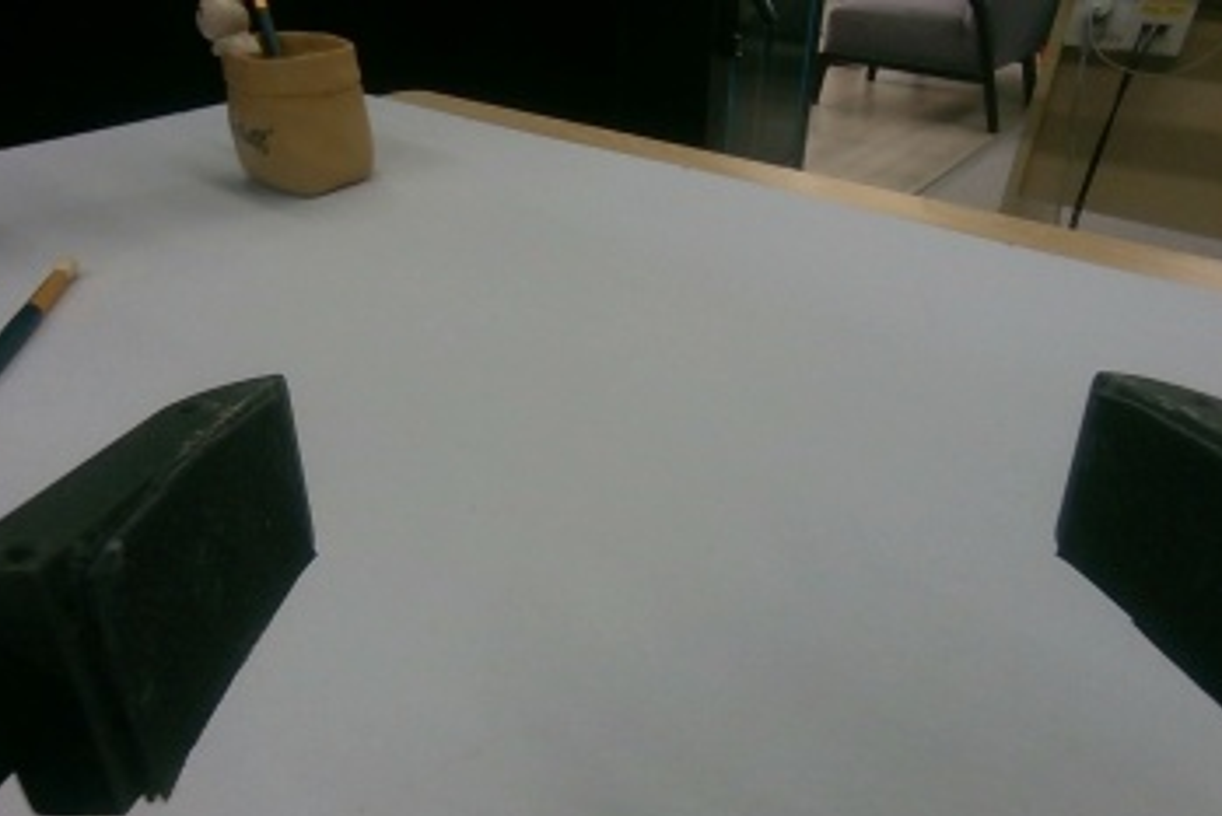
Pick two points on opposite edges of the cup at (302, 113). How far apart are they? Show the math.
Real size: about 7.4 cm
Opposite edges: (234, 127), (361, 102)
Size in the image = sqrt((361 - 234)^2 + (127 - 102)^2) = 129 px
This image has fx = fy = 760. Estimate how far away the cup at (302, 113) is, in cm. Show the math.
Depth = focal length * real size / size in the image = 760 * 7.4 / 129 = 43.6 cm
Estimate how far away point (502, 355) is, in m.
0.307
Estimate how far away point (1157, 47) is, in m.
1.223
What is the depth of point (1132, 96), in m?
1.277
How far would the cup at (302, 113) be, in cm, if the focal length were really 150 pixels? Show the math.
Depth = focal length * real size / size in the image = 150 * 7.4 / 129 = 8.6 cm
